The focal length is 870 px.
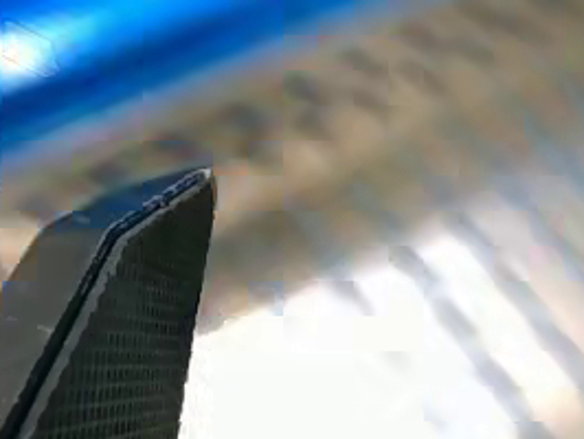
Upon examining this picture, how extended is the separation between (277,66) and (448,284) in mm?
73

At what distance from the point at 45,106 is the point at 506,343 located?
112mm

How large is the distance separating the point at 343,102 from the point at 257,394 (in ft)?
0.241

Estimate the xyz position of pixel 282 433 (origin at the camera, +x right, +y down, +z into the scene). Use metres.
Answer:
(-0.001, 0.040, 0.173)

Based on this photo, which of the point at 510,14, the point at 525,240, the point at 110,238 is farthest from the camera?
the point at 510,14

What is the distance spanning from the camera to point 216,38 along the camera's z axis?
0.209 meters

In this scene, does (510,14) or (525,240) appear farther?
(510,14)

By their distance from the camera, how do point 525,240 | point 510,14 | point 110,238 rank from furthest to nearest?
point 510,14
point 525,240
point 110,238

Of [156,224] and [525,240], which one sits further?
[525,240]

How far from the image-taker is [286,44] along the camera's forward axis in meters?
0.223

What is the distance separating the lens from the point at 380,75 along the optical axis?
21.3 cm

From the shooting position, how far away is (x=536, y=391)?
0.165 metres

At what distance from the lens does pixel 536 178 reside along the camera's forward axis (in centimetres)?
19.2

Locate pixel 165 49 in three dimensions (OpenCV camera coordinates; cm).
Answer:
(-2.9, -4.0, 20.4)

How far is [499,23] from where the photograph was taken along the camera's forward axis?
0.707ft

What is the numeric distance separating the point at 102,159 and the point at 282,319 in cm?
6.0

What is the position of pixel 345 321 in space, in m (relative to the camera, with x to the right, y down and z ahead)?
(0.011, 0.021, 0.184)

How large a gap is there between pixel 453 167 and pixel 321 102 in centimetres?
3.7

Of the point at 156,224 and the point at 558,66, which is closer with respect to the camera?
the point at 156,224

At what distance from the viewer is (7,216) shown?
205 mm

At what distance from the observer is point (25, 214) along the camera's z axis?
205mm

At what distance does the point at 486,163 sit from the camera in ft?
0.647
